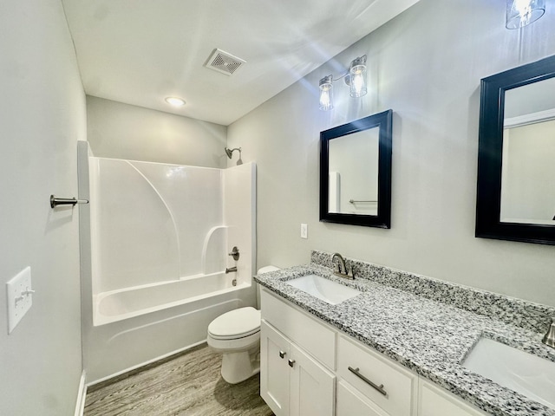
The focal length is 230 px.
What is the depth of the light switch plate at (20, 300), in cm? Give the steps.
Edge pixels: (29, 266), (8, 333)
Actual size ≈ 19.5 cm
Size in the image = √((29 − 8)² + (333 − 266)²) = 70 px
Distance from the camera = focal length × actual size ÷ size in the image = 230 × 19.5 ÷ 70 = 64.1 cm
